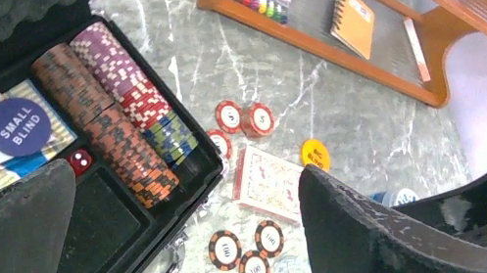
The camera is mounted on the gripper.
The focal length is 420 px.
**distance camera the yellow disc at (315, 151)
Answer in a sentence.**
In this image, the depth of the yellow disc at (315, 151) is roughly 55.2 centimetres.

**Looking at the image, is the yellow disc at (315, 151) situated on the gripper's left or right? Answer in a sentence.**
To reach the yellow disc at (315, 151), the hand has to go right.

